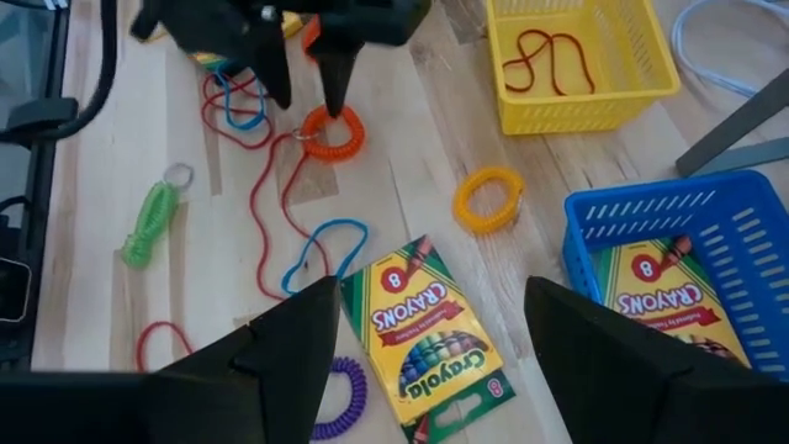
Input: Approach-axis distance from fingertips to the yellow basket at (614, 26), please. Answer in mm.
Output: 260 millimetres
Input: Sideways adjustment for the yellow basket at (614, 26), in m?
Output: Right by 0.167 metres
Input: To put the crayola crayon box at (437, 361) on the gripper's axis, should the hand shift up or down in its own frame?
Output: Down
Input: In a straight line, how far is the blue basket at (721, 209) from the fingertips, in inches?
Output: 9.0 inches
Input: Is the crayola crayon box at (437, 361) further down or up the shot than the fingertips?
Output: Down
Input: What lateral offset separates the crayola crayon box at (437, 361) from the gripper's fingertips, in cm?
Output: Right by 1.5 centimetres
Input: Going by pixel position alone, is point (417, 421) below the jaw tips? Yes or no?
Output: Yes
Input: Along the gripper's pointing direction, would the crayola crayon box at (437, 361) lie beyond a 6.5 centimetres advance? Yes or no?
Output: Yes
